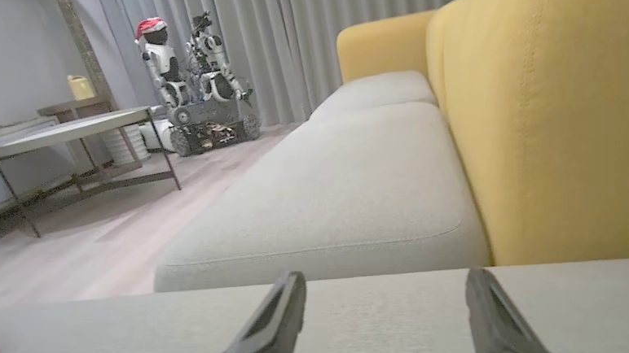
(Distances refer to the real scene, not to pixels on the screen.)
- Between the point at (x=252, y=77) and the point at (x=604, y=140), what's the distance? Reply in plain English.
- Just about 3.72 m.
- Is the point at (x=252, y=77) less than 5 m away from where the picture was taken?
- Yes.
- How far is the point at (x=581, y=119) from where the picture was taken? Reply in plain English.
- About 0.42 m.
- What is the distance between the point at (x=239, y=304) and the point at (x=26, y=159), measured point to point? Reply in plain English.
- They're about 2.66 m apart.
